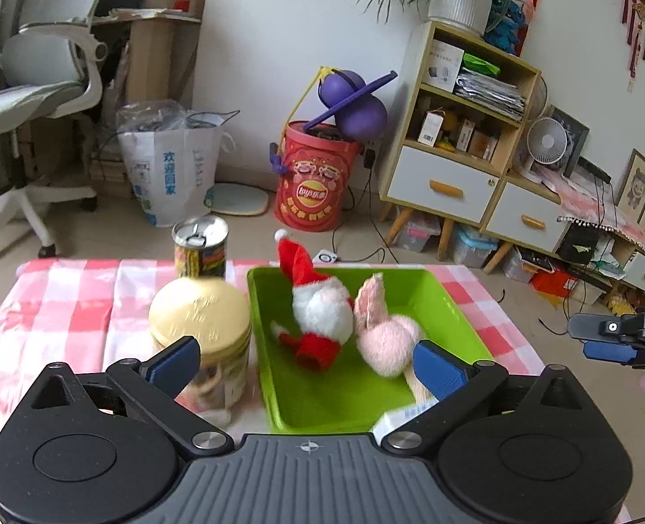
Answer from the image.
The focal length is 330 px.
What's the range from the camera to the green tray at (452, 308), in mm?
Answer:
I'd estimate 392 millimetres.
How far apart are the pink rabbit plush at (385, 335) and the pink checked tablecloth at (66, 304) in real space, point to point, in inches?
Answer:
Best guess: 15.0 inches.
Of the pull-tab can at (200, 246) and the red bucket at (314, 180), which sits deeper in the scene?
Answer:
The red bucket, I'd say.
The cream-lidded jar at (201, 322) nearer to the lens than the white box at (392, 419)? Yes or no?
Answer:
No
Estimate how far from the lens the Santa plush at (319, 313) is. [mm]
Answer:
The camera is 318 millimetres from the Santa plush at (319, 313).
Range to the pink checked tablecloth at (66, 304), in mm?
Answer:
Around 319 millimetres.
